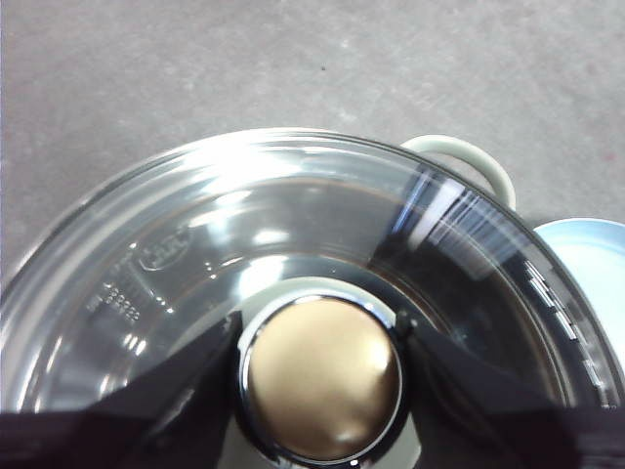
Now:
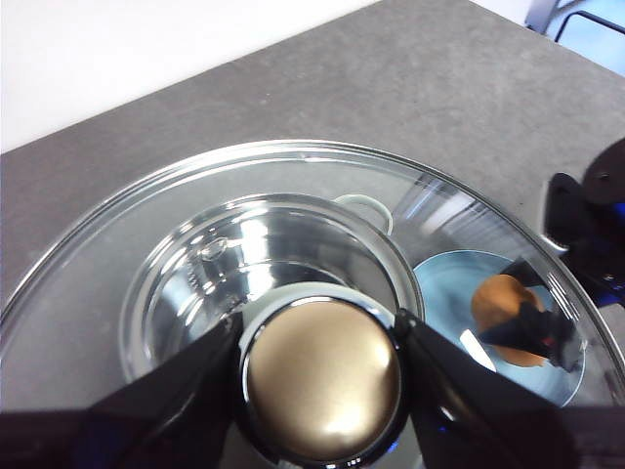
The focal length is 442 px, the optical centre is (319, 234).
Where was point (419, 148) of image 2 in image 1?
[480, 47]
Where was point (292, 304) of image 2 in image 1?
moved
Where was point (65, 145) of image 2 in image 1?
out of view
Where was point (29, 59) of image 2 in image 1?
out of view
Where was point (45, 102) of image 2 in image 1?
out of view
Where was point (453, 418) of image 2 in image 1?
on the gripper
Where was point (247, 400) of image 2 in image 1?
moved
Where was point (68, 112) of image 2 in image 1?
out of view
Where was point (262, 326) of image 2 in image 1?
moved
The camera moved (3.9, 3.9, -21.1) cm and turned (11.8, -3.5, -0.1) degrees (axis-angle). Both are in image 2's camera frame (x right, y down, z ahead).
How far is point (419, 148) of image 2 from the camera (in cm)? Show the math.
Same point in image 1: (480, 47)
Lens distortion: small
With the camera's turn undone = (480, 47) rotated by (-11.8, 3.5, 0.1) degrees = (500, 144)
Disparity in x = 500 - 419 = 81 px
Pixels from centre = 500 - 319 = 181 px
Depth = (focal length × move right - pixels from centre × move ahead) / disparity = (442 × 3.9 - 181 × (-21.1)) / 81 = (1723.8 - (-3819.1)) / 81 = 5542.9 / 81 = 68.4 cm
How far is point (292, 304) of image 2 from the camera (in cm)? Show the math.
Same point in image 1: it moved, so can't triangulate
Estimated depth ≈ 11.0 cm
